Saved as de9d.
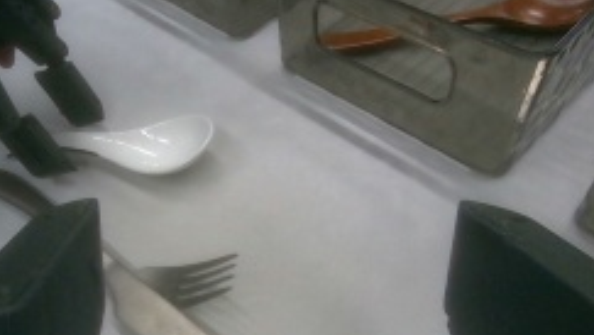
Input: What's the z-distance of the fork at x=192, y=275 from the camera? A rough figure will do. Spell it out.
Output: two hundred forty-five millimetres
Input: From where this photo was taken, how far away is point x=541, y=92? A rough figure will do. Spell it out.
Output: two hundred forty-three millimetres
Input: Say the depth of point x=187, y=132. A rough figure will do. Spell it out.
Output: two hundred eighty-eight millimetres
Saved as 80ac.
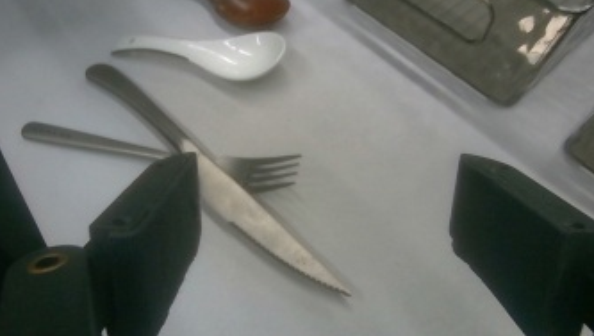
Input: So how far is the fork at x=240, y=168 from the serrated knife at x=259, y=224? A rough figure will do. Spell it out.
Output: thirty-nine millimetres
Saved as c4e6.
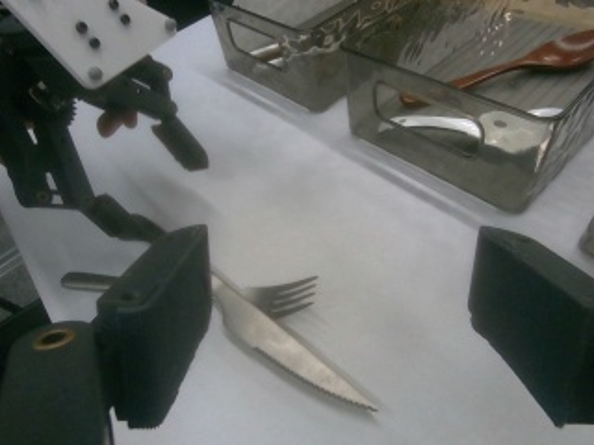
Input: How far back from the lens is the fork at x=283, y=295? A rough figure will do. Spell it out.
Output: two hundred forty-eight millimetres
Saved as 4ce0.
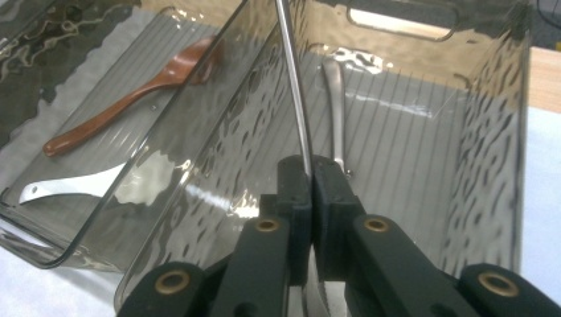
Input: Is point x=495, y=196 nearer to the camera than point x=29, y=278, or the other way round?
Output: point x=495, y=196
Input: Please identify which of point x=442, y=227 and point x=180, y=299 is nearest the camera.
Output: point x=180, y=299
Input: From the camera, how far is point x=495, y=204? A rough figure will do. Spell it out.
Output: one hundred forty-four millimetres
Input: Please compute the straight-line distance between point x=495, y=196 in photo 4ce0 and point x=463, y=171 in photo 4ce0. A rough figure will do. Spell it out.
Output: fifty-five millimetres
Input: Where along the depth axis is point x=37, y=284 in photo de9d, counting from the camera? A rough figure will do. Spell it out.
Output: sixty-six millimetres
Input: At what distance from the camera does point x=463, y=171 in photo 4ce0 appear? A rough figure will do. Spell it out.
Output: one hundred ninety-nine millimetres
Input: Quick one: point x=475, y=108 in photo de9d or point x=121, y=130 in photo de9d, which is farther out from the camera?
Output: point x=121, y=130 in photo de9d
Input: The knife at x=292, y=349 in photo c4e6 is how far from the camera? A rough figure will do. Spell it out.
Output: two hundred twenty-four millimetres
